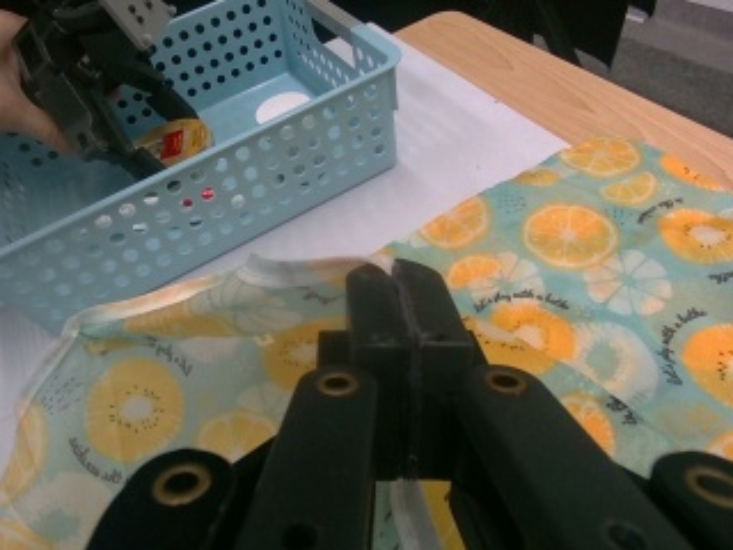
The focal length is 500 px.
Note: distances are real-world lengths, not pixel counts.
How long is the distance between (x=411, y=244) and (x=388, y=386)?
0.778ft

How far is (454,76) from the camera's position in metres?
0.43

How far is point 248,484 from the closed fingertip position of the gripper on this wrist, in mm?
58

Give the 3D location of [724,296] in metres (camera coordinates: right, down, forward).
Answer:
(0.178, 0.011, 0.254)

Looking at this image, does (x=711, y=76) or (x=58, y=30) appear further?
(x=711, y=76)

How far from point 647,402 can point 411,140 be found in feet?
0.79

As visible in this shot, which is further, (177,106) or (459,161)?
(177,106)

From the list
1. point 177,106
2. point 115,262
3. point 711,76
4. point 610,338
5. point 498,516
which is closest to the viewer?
point 498,516

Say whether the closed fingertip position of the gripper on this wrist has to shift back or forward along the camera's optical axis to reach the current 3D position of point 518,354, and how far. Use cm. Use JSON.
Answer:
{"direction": "forward", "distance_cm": 14.5}

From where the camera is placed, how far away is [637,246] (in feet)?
0.93

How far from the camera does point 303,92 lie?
1.492 ft

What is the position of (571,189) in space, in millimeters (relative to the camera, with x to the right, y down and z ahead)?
(127, -54, 315)

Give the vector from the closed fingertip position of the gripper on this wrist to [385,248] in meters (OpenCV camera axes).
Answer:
(0.008, -0.025, 0.202)

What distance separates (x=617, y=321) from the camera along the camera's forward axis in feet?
0.85

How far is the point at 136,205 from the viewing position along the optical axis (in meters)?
0.28

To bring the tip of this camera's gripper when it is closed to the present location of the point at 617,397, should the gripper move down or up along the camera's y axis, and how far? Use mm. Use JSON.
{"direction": "down", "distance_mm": 49}

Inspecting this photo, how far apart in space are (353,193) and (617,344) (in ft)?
0.64

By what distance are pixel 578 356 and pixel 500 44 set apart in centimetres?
35.6

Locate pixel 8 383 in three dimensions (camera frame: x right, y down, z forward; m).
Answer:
(-0.228, 0.069, 0.303)

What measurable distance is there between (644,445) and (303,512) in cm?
21.6

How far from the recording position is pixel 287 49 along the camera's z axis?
0.46 m

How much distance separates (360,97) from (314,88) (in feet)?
0.53

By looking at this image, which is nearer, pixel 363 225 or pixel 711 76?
pixel 363 225

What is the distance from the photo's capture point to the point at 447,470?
82mm

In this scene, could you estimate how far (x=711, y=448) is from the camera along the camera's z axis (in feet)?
0.71

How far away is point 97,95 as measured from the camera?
0.33 m

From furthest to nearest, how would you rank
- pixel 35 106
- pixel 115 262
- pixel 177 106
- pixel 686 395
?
pixel 177 106 → pixel 35 106 → pixel 115 262 → pixel 686 395
